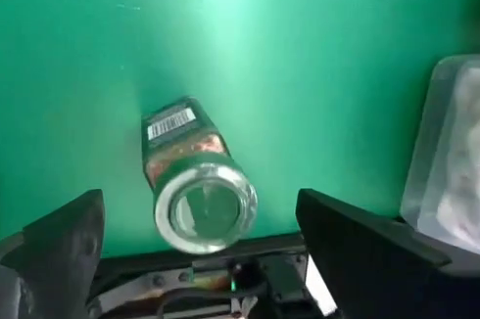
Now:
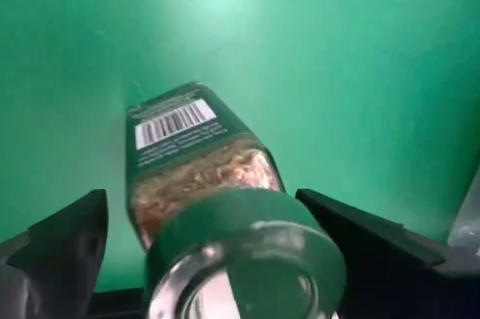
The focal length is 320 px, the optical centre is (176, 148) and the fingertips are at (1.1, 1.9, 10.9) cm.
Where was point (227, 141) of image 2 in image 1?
[199, 131]
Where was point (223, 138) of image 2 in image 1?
[197, 130]
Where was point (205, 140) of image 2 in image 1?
[187, 131]
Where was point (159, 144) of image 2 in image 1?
[161, 136]
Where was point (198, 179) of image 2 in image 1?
[181, 151]
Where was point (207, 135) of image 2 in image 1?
[188, 129]
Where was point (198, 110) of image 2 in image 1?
[186, 114]
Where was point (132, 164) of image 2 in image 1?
[146, 148]
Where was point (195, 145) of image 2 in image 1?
[181, 134]
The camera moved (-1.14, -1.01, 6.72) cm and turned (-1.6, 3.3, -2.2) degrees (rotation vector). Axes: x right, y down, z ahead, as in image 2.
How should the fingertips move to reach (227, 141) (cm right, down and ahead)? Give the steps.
In image 1: (199, 131)
Lens distortion: small
Corrected for the turn = (199, 131) rotated by (1.6, -3.3, 2.2) degrees = (181, 123)
Shift in x = 181 - 227 = -46 px
Pixels from centre = 181 - 176 = 5 px
Depth = (focal length · move right - pixels from centre · move ahead) / shift = (320 · (-1.14) - 5 · 6.72) / (-46) = (-364.8 - 33.6) / (-46) = -398.4 / (-46) = 8.7 cm
Right of the camera = (x - centre x) · depth / focal length = (227 - 176) · 8.7 / 320 = 1.4 cm
Down from the camera = (y - centre y) · depth / focal length = (141 - 148) · 8.7 / 320 = -0.2 cm
Offset = (right, down, depth) - fingertips = (1.4, -0.2, 8.7) - (1.1, 1.9, 10.9) = (0.3, -2.1, -2.2) cm
Between the fingers? no
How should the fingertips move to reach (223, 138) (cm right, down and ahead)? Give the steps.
In image 1: (197, 130)
Lens distortion: small
Corrected for the turn = (197, 130) rotated by (1.6, -3.3, 2.2) degrees = (179, 122)
Shift in x = 179 - 223 = -44 px
Pixels from centre = 179 - 176 = 3 px
Depth = (focal length · move right - pixels from centre · move ahead) / shift = (320 · (-1.14) - 3 · 6.72) / (-44) = (-364.8 - 20.16) / (-44) = -384.96 / (-44) = 8.7 cm
Right of the camera = (x - centre x) · depth / focal length = (223 - 176) · 8.7 / 320 = 1.3 cm
Down from the camera = (y - centre y) · depth / focal length = (138 - 148) · 8.7 / 320 = -0.3 cm
Offset = (right, down, depth) - fingertips = (1.3, -0.3, 8.7) - (1.1, 1.9, 10.9) = (0.2, -2.2, -2.2) cm
Between the fingers? no
